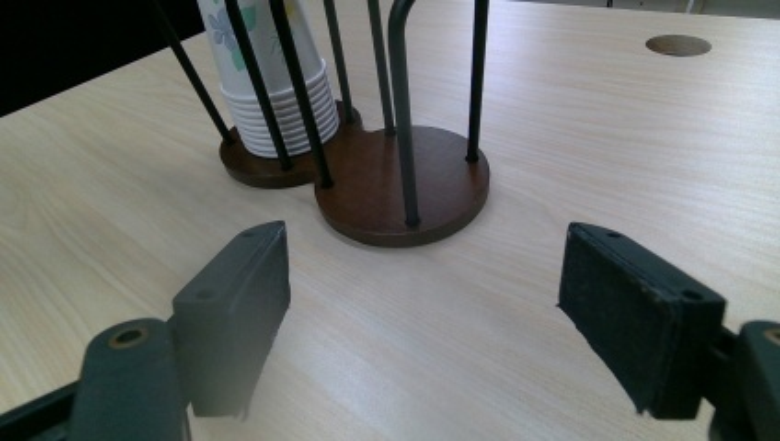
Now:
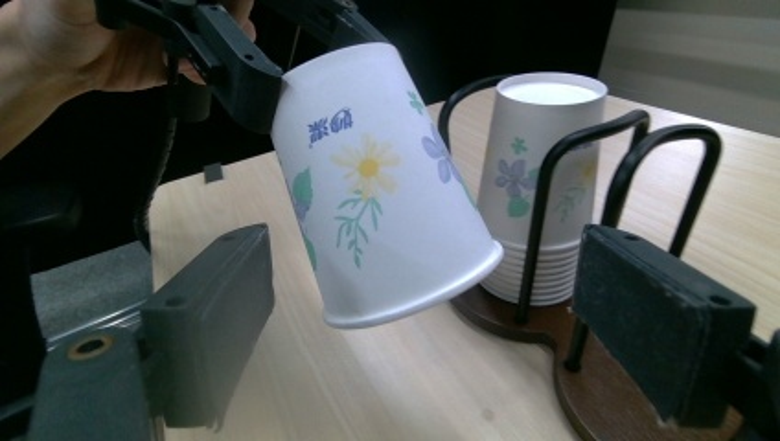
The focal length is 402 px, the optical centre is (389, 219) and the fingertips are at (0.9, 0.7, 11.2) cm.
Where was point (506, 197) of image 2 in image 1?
[228, 52]
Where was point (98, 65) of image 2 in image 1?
out of view
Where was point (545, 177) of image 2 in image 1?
[236, 21]
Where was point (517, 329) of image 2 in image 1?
[285, 174]
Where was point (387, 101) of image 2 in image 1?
out of view
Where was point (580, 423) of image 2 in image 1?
[335, 222]
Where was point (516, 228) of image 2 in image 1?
[245, 81]
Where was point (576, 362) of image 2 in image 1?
[329, 181]
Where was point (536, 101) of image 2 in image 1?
out of view
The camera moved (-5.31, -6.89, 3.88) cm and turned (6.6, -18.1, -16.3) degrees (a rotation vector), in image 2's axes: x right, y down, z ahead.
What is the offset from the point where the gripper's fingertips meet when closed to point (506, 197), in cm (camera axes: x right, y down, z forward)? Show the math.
In image 1: (228, 52)
Lens distortion: small
Corrected for the turn = (228, 52) rotated by (-6.6, 18.1, 16.3) degrees = (406, 94)
Parallax in y = 94 − 197 = -103 px
Pixels from centre = 94 − 219 = -125 px
Depth = (focal length × move down − pixels from centre × move ahead) / parallax = (402 × (-6.89) − (-125) × 3.88) / (-103) = (-2769.78 − (-485)) / (-103) = -2284.78 / (-103) = 22.2 cm
Right of the camera = (x − centre x) × depth / focal length = (506 − 389) × 22.2 / 402 = 6.5 cm
Down from the camera = (y − centre y) × depth / focal length = (197 − 219) × 22.2 / 402 = -1.2 cm
Offset = (right, down, depth) − fingertips = (6.5, -1.2, 22.2) − (0.9, 0.7, 11.2) = (5.6, -1.9, 11.0) cm
If I closed now, would that point be between the fingertips? no
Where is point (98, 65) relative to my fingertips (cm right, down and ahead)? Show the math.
In image 1: out of view, so can't triangulate
Estimated depth ≈ 23.2 cm
Right of the camera ≈ -17.0 cm
Down from the camera ≈ -9.1 cm
Offset = (right, down, depth) − fingertips = (-17.0, -9.1, 23.2) − (0.9, 0.7, 11.2) = (-17.9, -9.8, 12.0) cm
If I closed now, would that point be between the fingertips? no
